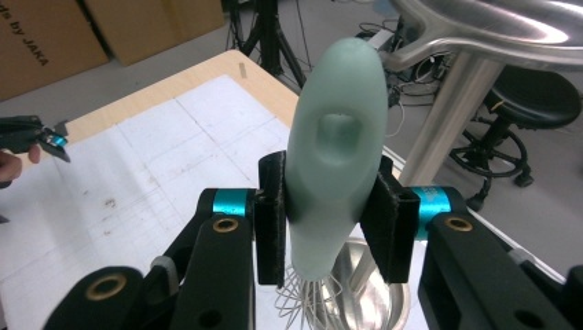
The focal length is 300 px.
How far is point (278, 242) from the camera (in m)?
0.082
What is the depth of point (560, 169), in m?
1.359
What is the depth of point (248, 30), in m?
2.063
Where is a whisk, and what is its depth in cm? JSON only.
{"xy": [337, 135], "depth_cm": 7.9}
